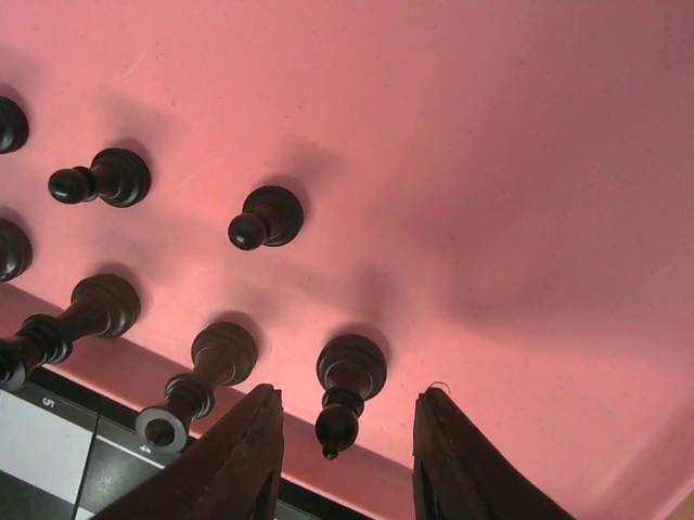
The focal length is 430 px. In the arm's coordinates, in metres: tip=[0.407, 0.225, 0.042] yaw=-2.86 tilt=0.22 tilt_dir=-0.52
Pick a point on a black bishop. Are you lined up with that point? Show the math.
Black bishop: at (349, 374)
Spot straight below the gripper: (352, 409)
Error right in the image ≈ -0.003 m
Error up in the image ≈ 0.000 m
Image right, in the arm's axes = (cos(yaw), sin(yaw)) = (cos(-2.86), sin(-2.86)) = (-0.961, -0.278)
Image up, in the arm's axes = (-sin(yaw), cos(yaw)) = (0.278, -0.961)
Move = error right · image right + error up · image up = -0.003 · (-0.961, -0.278) + 0.000 · (0.278, -0.961) = (0.003, 0.001) m
New position = tip + move = (0.407, 0.225) + (0.003, 0.001) = (0.410, 0.226) m
Length of the move = √(0.003² + 0.001²) = 0.003 m
Lined up (within 0.02 m)? 0.003 < 0.02, so yes
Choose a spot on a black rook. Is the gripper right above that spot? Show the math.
Black rook: at (206, 374)
Spot straight below the gripper: (352, 409)
Error right in the image ≈ -0.039 m
Error up in the image ≈ 0.001 m
Image right, in the arm's axes = (cos(yaw), sin(yaw)) = (cos(-2.86), sin(-2.86)) = (-0.961, -0.278)
Image up, in the arm's axes = (-sin(yaw), cos(yaw)) = (0.278, -0.961)
Move = error right · image right + error up · image up = -0.039 · (-0.961, -0.278) + 0.001 · (0.278, -0.961) = (0.038, 0.010) m
New position = tip + move = (0.407, 0.225) + (0.038, 0.010) = (0.445, 0.235) m
Length of the move = √(0.038² + 0.010²) = 0.039 m
Lined up (within 0.02 m)? 0.039 ≥ 0.02, so no
